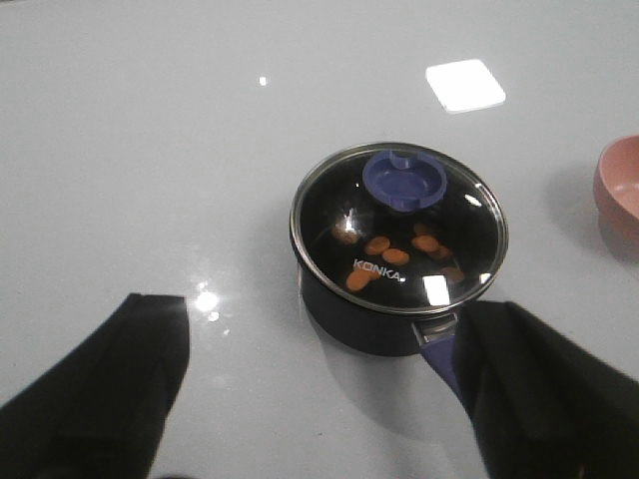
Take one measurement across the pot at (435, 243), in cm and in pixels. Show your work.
Actual size ≈ 15.9 cm
Edge pixels: (289, 218), (488, 286)
Apparent size = √((488 − 289)² + (286 − 218)²) = 210 px
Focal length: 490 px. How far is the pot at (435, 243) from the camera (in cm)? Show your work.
Depth = focal length × actual size / apparent size = 490 × 15.9 / 210 = 37.1 cm
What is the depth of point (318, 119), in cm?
60.3
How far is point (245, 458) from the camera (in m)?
0.368
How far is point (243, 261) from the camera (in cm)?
47.3
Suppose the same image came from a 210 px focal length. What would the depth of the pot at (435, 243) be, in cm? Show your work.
Depth = focal length × actual size / apparent size = 210 × 15.9 / 210 = 15.9 cm
